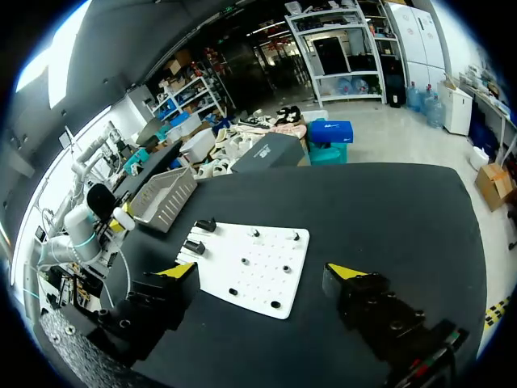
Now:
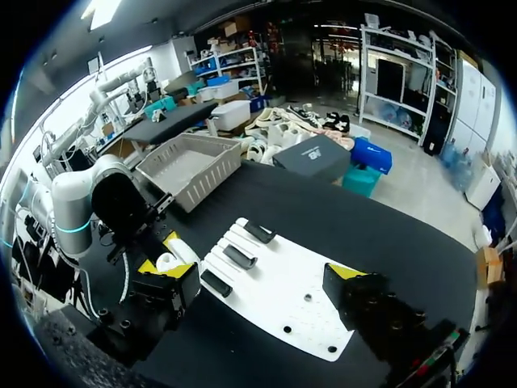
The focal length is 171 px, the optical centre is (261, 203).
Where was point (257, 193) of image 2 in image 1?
[208, 200]
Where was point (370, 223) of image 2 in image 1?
[299, 186]
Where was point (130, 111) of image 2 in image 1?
[112, 172]
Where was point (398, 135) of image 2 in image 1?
[361, 103]
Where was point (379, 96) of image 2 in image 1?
[328, 75]
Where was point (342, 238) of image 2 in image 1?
[272, 207]
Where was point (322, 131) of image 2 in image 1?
[274, 129]
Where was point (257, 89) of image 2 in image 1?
[218, 113]
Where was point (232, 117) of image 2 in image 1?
[199, 148]
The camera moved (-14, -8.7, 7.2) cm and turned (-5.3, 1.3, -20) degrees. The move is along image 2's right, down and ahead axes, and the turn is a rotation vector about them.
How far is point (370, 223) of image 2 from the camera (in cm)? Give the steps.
In image 1: (299, 186)
Lens distortion: too large to triangulate
Estimated depth ≈ 31.1 cm
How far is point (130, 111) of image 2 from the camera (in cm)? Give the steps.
In image 1: (112, 172)
Lens distortion: too large to triangulate
Estimated depth ≈ 204.2 cm
